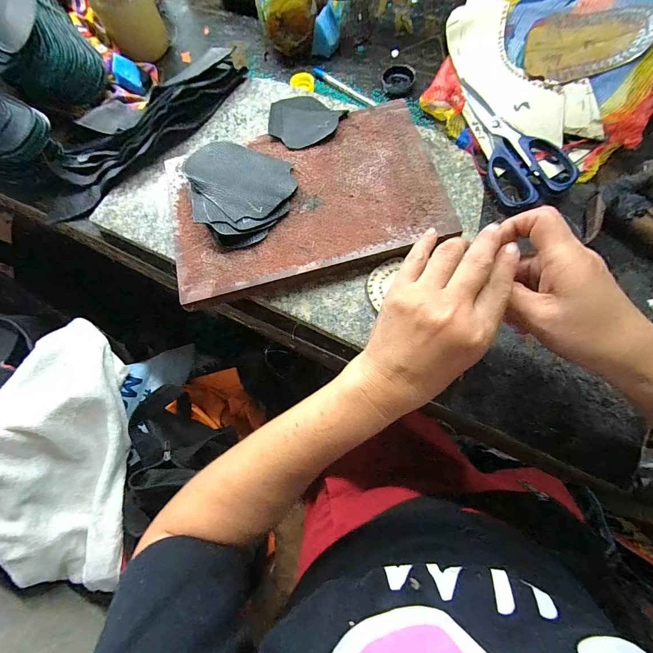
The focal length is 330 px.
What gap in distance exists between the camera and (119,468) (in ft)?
1.57

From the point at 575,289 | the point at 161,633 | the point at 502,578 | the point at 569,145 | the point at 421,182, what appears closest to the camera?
the point at 161,633

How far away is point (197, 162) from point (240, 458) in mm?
299

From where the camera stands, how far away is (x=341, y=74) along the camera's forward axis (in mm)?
457

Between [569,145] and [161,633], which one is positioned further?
[569,145]

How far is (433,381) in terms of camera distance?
225 mm

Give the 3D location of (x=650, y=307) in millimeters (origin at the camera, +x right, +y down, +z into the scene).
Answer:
(312, -18, 326)

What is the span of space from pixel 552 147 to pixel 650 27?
0.14 m

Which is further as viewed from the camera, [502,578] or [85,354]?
[85,354]

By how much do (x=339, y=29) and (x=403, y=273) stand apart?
421 millimetres

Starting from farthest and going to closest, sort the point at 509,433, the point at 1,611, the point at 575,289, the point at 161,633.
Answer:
the point at 1,611, the point at 509,433, the point at 575,289, the point at 161,633

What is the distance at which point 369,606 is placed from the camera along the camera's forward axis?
0.21m

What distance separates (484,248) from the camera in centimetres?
22.3

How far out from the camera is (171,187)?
36.0 cm

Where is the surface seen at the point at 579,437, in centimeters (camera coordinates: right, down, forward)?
(22.5, 10.0, 29.5)

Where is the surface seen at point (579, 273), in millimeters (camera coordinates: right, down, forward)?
(158, -33, 211)

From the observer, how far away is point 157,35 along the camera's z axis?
1.552ft

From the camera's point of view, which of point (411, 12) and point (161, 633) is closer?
point (161, 633)

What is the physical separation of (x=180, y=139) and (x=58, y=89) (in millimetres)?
159

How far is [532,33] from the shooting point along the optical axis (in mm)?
397

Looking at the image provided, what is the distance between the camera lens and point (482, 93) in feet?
1.37

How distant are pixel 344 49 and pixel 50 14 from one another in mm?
381

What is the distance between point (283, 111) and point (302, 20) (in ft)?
0.48
